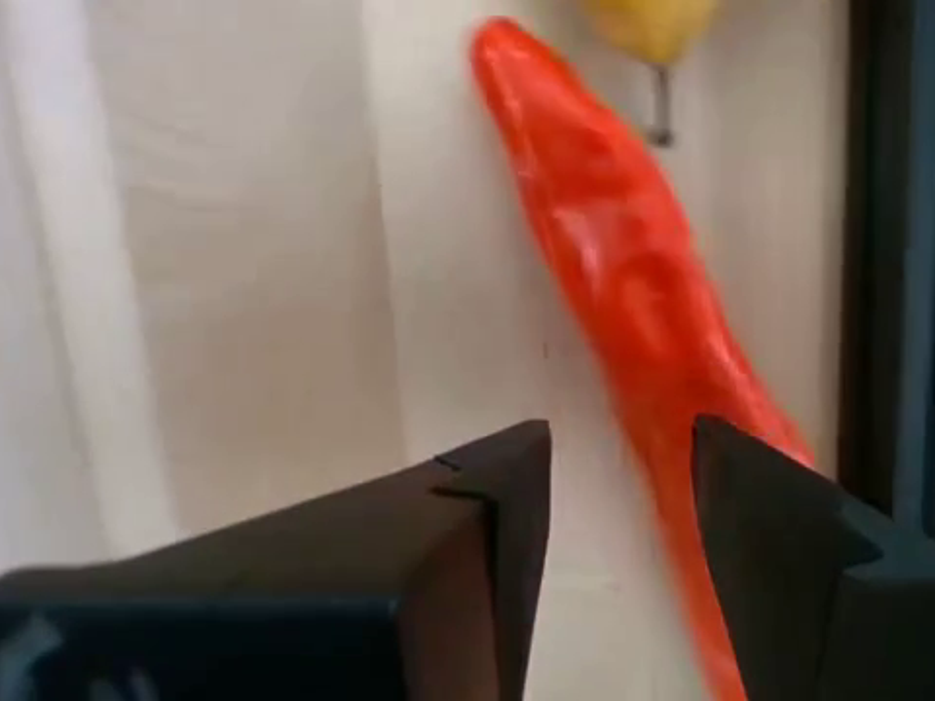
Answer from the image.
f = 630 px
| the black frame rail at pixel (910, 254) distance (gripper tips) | 6.8 centimetres. |
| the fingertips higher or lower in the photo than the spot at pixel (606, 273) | Lower. |
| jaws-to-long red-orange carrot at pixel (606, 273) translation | 0.1 centimetres to the left; 3.3 centimetres up; 0.0 centimetres back. |
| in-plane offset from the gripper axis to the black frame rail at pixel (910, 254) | 5.7 centimetres to the right; 3.2 centimetres up. |
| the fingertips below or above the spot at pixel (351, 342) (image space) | Below. |
